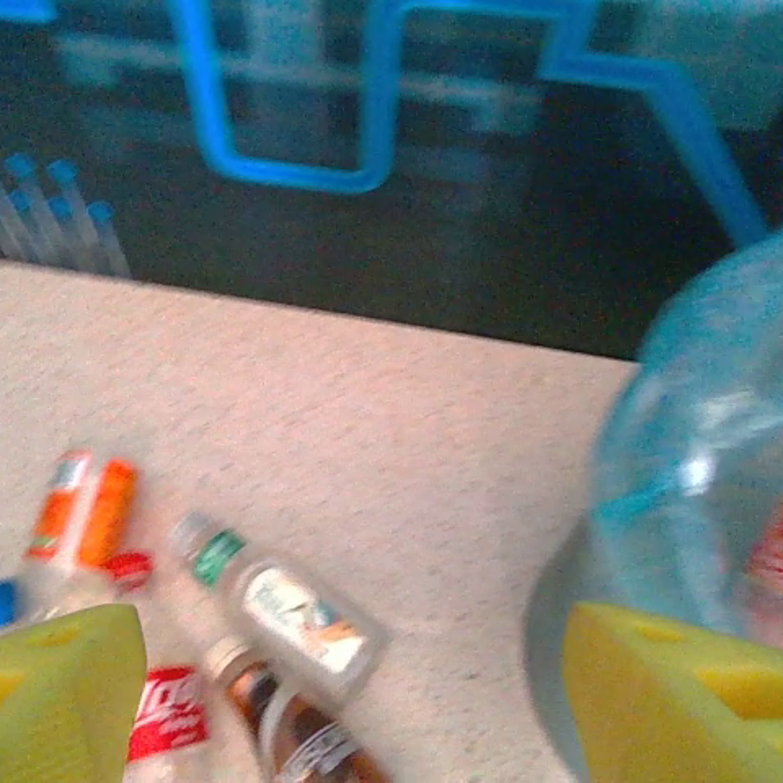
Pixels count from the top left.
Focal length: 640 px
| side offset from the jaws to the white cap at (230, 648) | 3.0 inches left. |
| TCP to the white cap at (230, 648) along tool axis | 9.0 inches. |
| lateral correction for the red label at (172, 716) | Left. |
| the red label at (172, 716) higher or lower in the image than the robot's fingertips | Lower. |
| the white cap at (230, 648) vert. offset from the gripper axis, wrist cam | 10.1 inches down. |
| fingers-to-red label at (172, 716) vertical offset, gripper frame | 10.1 inches down. |
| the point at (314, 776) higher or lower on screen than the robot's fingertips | Lower. |
